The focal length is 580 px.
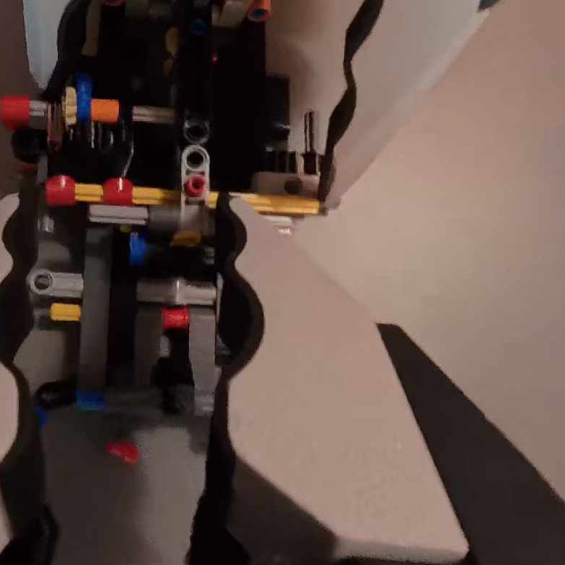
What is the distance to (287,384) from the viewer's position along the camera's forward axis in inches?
3.37

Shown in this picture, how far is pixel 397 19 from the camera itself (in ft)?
0.427

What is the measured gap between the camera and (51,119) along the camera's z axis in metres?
0.151

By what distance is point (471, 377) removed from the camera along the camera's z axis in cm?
20.6

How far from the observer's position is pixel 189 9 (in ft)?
0.546

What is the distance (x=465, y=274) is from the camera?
8.34 inches

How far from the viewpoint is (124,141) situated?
15.8 centimetres

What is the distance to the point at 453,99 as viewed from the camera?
22.2cm

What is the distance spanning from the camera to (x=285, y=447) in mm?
76
